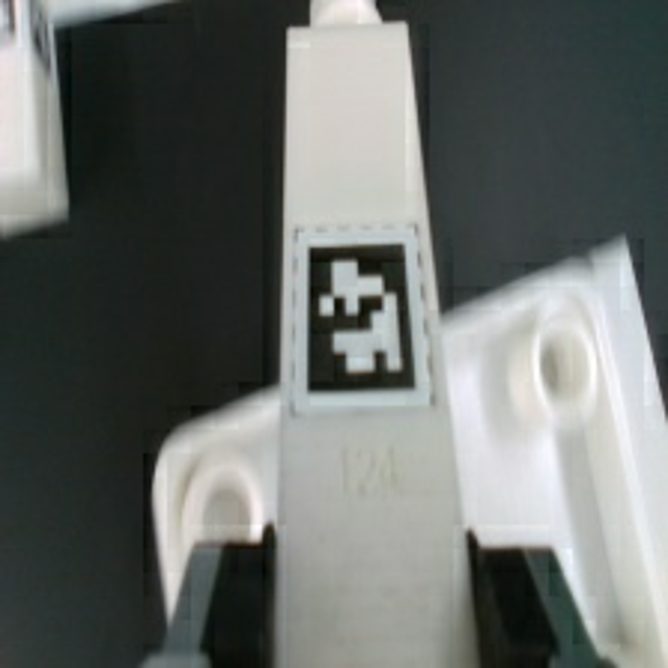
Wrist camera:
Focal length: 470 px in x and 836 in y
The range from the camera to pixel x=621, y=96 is 11 in.
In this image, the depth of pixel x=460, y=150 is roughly 10 in.
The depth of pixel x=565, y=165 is 10 in.
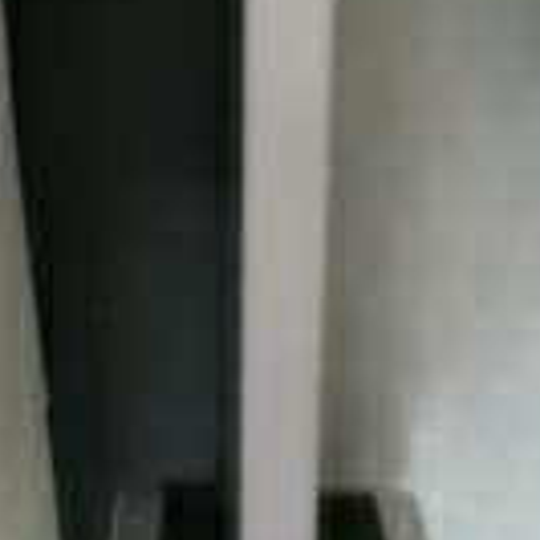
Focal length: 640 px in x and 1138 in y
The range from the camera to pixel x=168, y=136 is 4 in.
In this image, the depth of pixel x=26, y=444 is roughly 5 in.
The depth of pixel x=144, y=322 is 5 in.
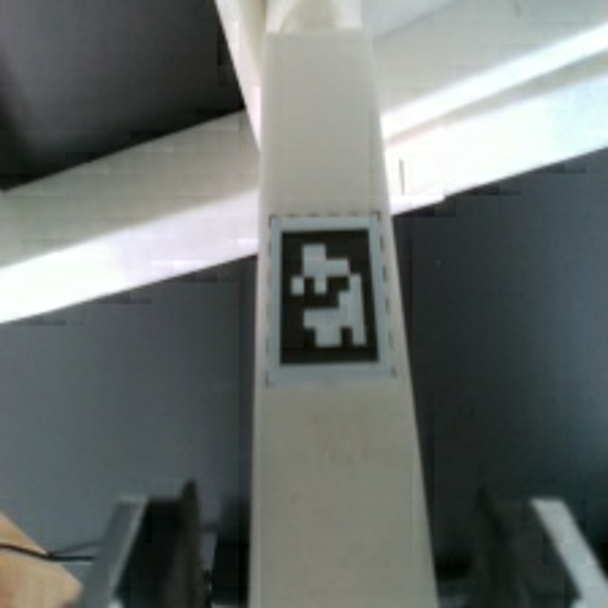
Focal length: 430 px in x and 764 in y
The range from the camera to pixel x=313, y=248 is 3 in.
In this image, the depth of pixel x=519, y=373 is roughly 11 in.
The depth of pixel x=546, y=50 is 6 in.
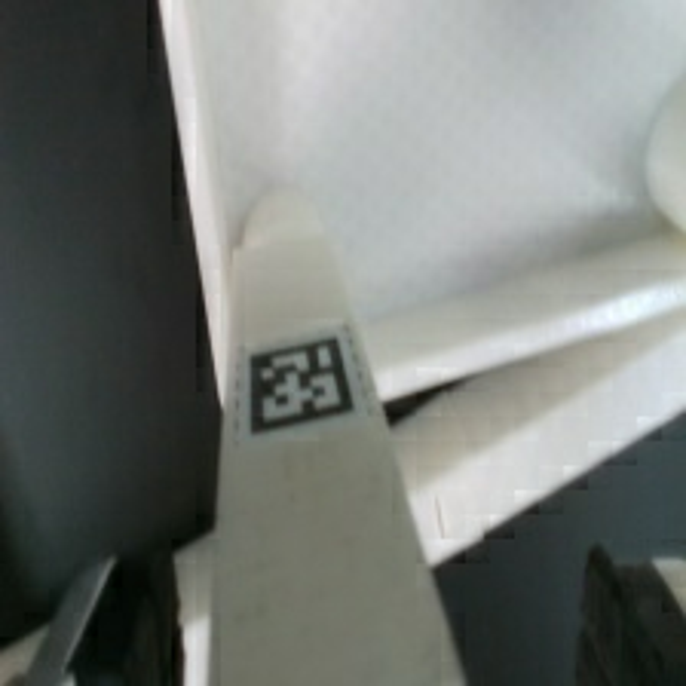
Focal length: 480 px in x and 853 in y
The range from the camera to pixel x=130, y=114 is 7 in.
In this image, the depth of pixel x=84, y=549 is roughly 8 in.
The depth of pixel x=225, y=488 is 3 in.
